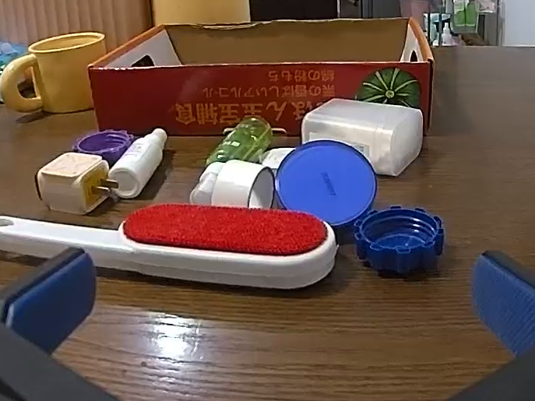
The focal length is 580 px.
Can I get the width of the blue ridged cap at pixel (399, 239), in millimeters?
Somewhere near 52 mm.
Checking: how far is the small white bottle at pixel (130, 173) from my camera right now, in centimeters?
It's 42.5 cm away.
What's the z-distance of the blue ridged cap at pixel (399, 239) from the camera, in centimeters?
Estimated at 34.0 cm.
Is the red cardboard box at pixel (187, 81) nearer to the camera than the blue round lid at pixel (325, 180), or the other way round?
The closer one is the blue round lid.
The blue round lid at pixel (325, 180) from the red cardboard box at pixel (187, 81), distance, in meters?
~0.206 m
